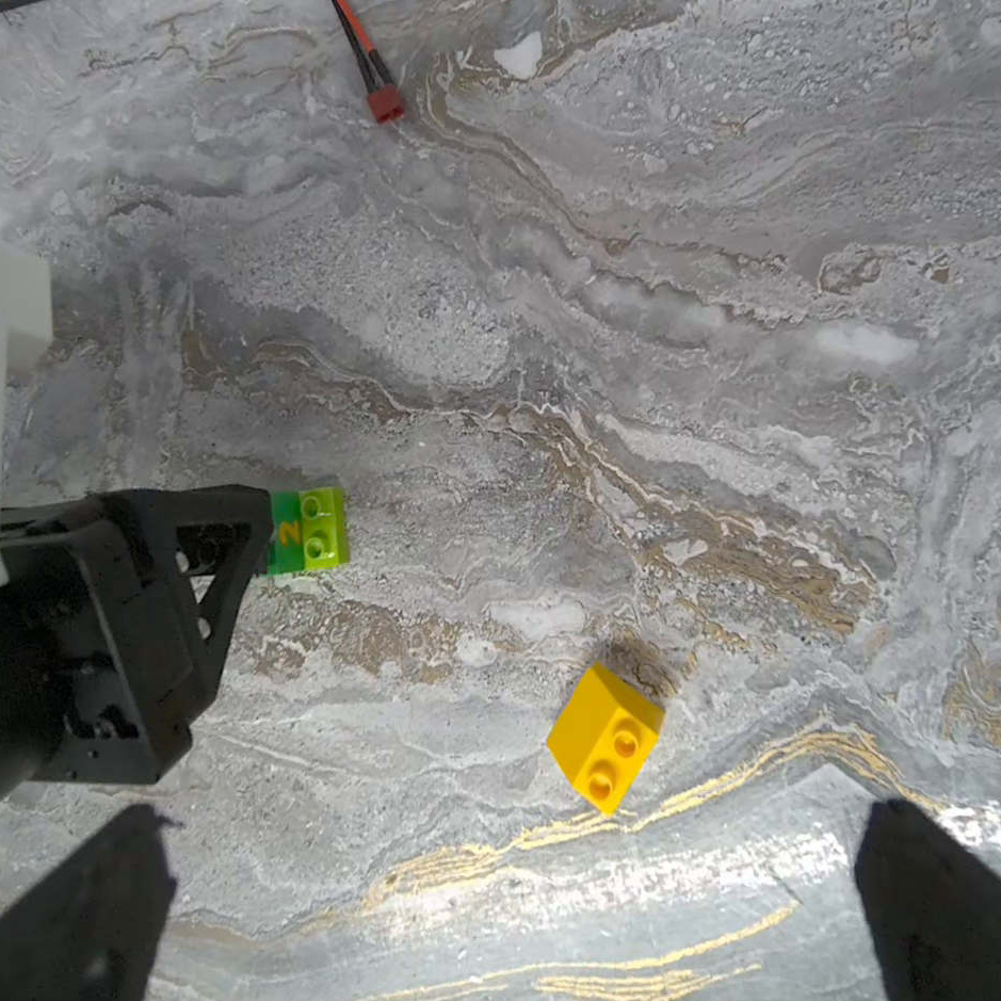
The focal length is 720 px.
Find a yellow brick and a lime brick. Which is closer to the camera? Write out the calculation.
Yellow brick: at (606, 733), depth ≈ 24.7 cm
Lime brick: at (322, 526), depth ≈ 30.3 cm
Compare the depths: 24.7 < 30.3
Closer to the camera: yellow brick
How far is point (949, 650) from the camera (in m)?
0.246
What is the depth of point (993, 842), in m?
0.238
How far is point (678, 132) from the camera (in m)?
0.288
